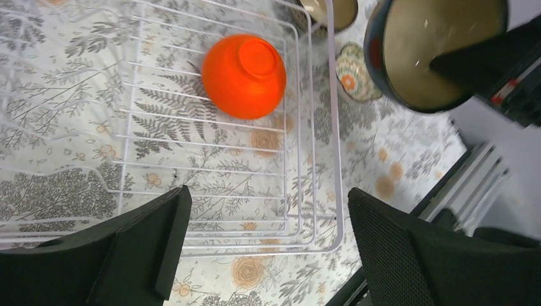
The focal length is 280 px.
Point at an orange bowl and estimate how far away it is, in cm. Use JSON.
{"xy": [244, 76], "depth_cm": 31.3}
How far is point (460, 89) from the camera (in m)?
0.27
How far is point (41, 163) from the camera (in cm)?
28.5
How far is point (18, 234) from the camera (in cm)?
26.8
